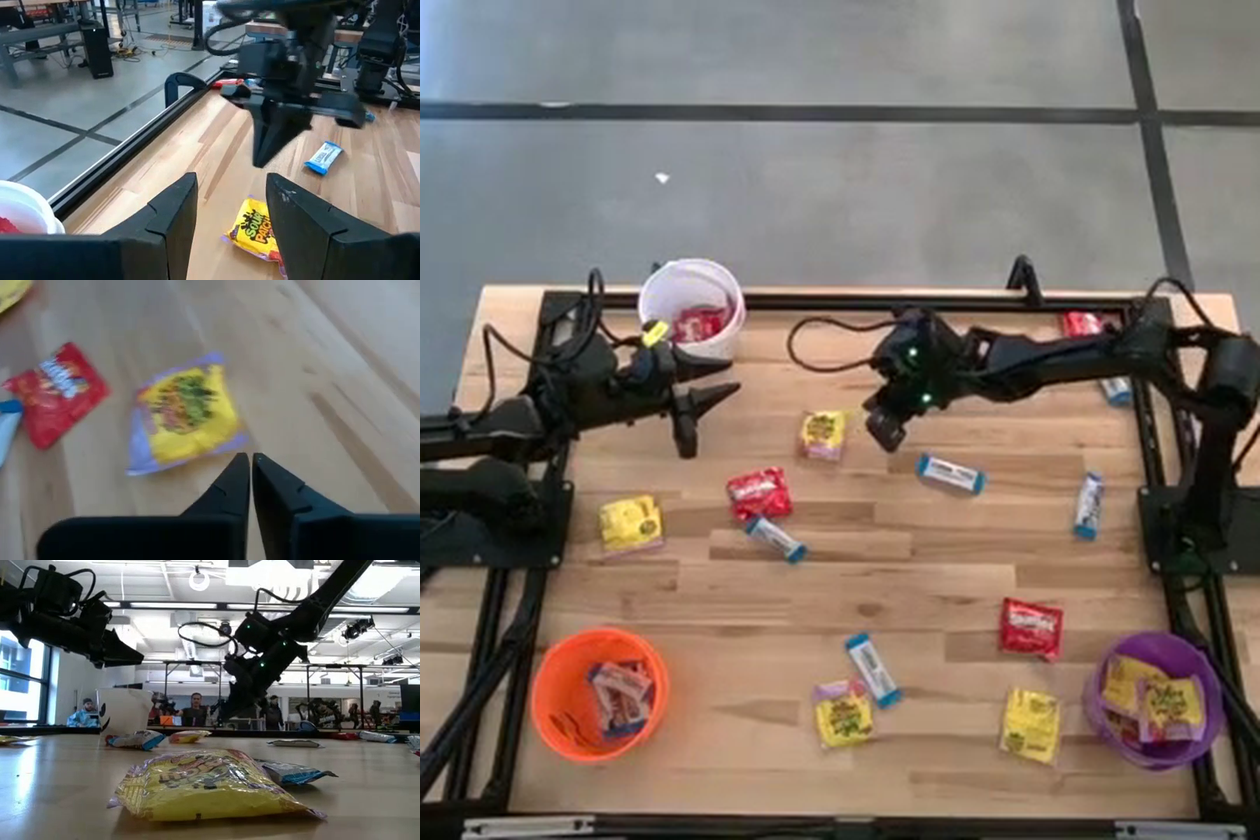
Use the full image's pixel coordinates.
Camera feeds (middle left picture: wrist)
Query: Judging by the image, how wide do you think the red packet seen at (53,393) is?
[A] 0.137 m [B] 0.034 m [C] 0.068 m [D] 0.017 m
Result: [C] 0.068 m
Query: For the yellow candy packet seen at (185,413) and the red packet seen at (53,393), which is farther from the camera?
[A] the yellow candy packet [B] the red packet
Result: [B] the red packet
